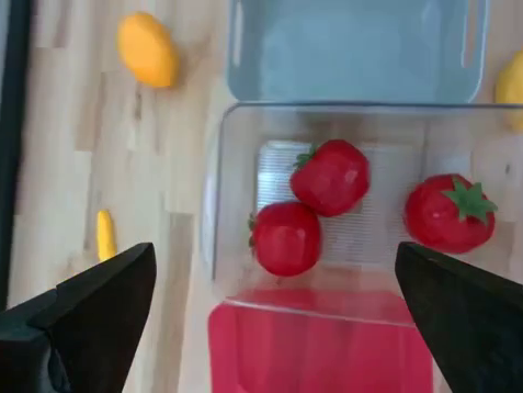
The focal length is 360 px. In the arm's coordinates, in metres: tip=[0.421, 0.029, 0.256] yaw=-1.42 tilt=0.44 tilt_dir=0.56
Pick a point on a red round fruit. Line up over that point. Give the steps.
Red round fruit: pixel (285, 240)
Where the gripper would land: (299, 233)
Gap right in the picture ≈ -0.011 m
Gap up in the picture ≈ -0.005 m
Picture right, in the arm's axes = (cos(yaw), sin(yaw)) = (cos(-1.42), sin(-1.42)) = (0.150, -0.989)
Picture up, in the arm's axes = (-sin(yaw), cos(yaw)) = (0.989, 0.150)
Move = gap right × picture right + gap up × picture up = -0.011 × (0.150, -0.989) + (-0.005) × (0.989, 0.150) = (-0.007, 0.010) m
Goal = tip + move = (0.421, 0.029) + (-0.007, 0.010) = (0.414, 0.039) m
Distance to move = √((-0.007)² + 0.010²) = 0.012 m
Lined up already (within 0.02 m)? 0.012 < 0.02, so yes
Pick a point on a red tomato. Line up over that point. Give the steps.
Red tomato: pixel (329, 182)
Where the gripper would land: (299, 233)
Gap right in the picture ≈ 0.026 m
Gap up in the picture ≈ 0.043 m
Picture right, in the arm's axes = (cos(yaw), sin(yaw)) = (cos(-1.42), sin(-1.42)) = (0.150, -0.989)
Picture up, in the arm's axes = (-sin(yaw), cos(yaw)) = (0.989, 0.150)
Move = gap right × picture right + gap up × picture up = 0.026 × (0.150, -0.989) + 0.043 × (0.989, 0.150) = (0.046, -0.019) m
Goal = tip + move = (0.421, 0.029) + (0.046, -0.019) = (0.467, 0.010) m
Distance to move = √(0.046² + (-0.019)²) = 0.050 m
Lined up already (within 0.02 m)? 0.050 ≥ 0.02, so no
